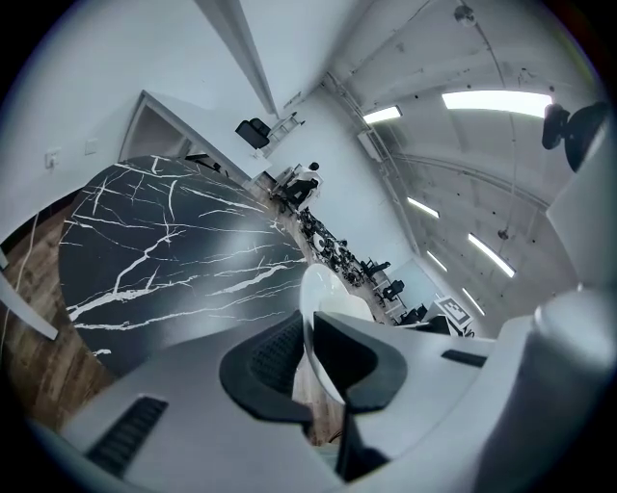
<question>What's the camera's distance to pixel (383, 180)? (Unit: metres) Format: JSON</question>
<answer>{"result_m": 4.36}</answer>
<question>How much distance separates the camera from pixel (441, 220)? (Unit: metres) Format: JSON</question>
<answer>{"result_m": 4.01}</answer>
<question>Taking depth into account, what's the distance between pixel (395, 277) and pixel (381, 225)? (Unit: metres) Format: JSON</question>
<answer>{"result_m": 2.47}</answer>
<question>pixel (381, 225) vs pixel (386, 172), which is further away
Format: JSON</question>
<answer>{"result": "pixel (381, 225)"}</answer>
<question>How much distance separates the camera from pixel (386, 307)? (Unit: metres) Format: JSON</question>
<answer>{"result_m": 4.85}</answer>
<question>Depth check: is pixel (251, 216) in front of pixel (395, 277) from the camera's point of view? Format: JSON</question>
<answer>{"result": true}</answer>
